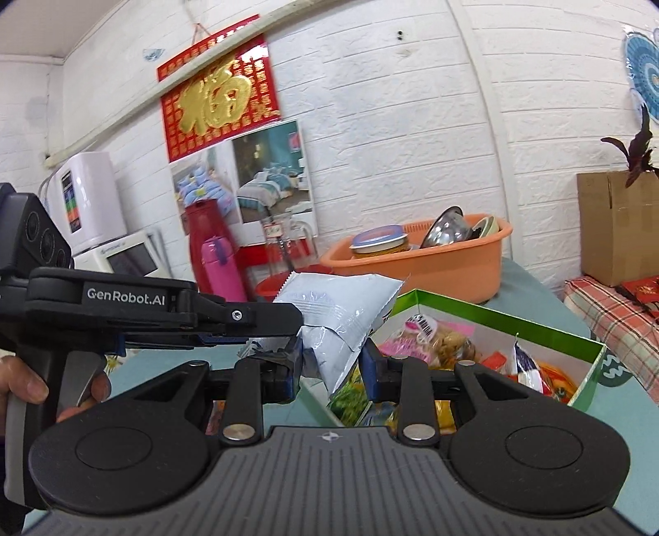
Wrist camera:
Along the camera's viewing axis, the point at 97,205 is 666 mm out.
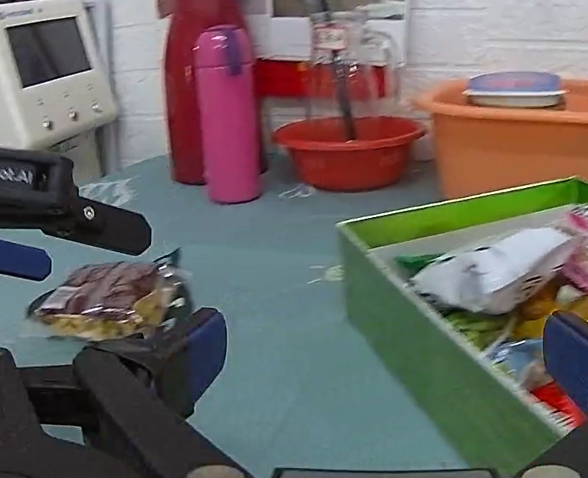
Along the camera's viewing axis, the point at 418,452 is 265 mm out.
